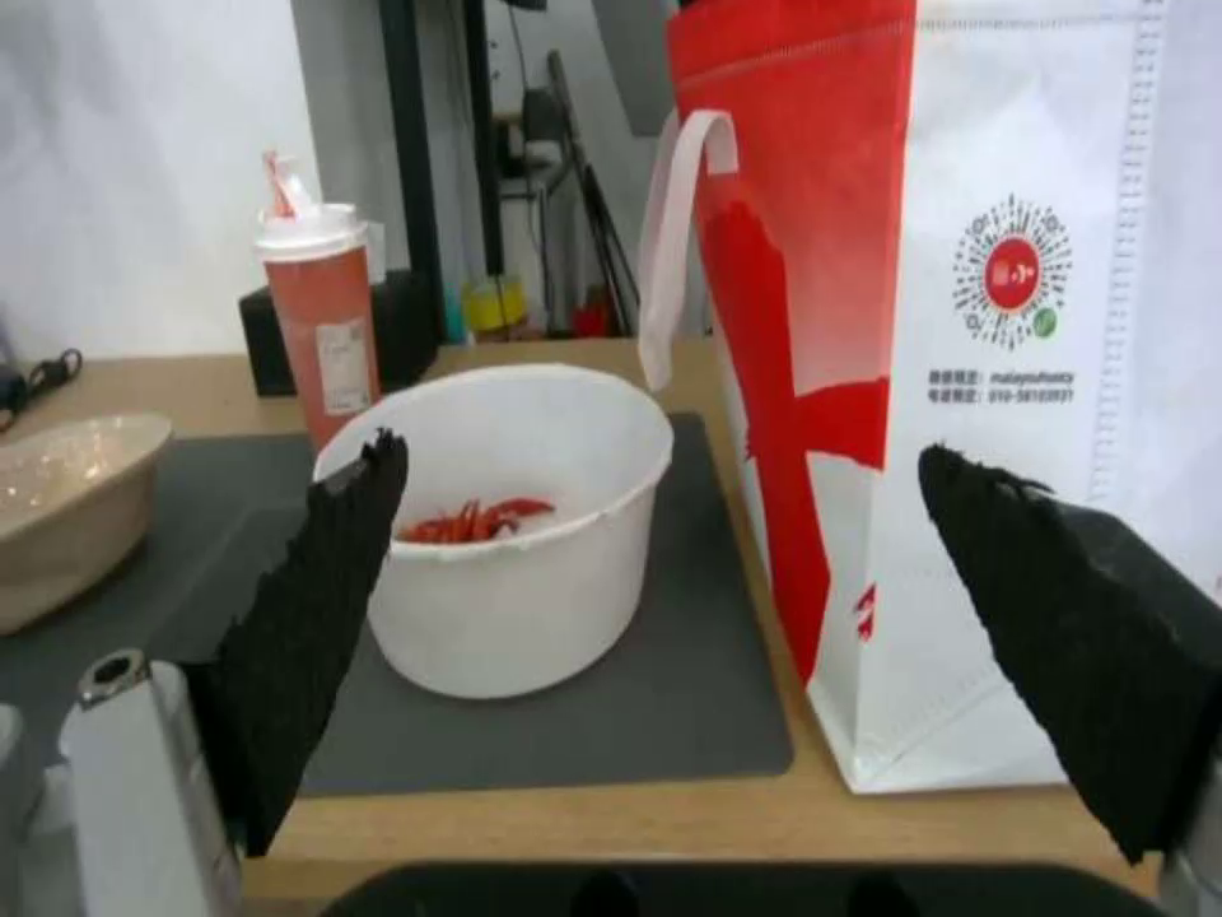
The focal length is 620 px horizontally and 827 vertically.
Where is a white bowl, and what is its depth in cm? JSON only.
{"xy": [507, 615], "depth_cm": 33.7}
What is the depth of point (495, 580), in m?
0.324
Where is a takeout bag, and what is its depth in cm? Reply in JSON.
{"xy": [910, 173], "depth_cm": 24.6}
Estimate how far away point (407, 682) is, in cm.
39.0
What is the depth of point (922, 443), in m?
0.266
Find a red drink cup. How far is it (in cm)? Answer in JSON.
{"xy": [311, 252], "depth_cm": 46.9}
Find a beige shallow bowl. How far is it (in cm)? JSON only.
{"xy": [103, 501], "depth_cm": 44.8}
